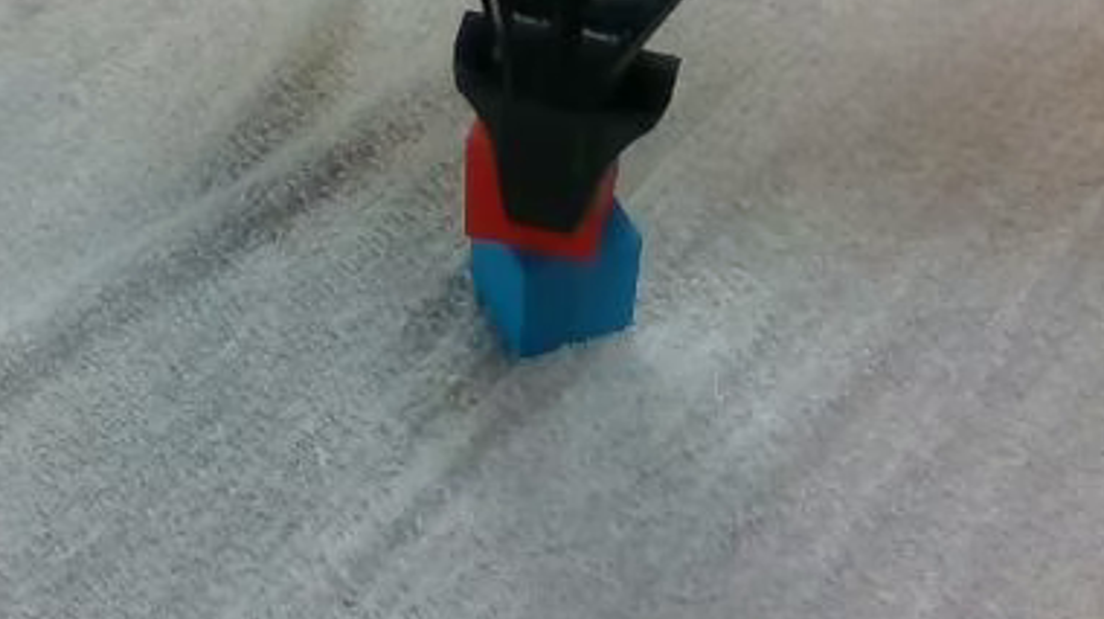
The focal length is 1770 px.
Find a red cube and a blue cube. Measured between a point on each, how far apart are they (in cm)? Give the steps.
Red cube: at (495, 207), depth ≈ 48.0 cm
Blue cube: at (559, 286), depth ≈ 51.0 cm
Difference in the image plane ≈ 2.8 cm
Depth difference = 51.0 − 48.0 = 3.0 cm
Distance = √(difference in the image plane² + depth difference²) = √(2.8² + 3.0²) = 4.1 cm
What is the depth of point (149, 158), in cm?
58.3
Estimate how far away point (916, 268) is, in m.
0.557
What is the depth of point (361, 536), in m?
0.486
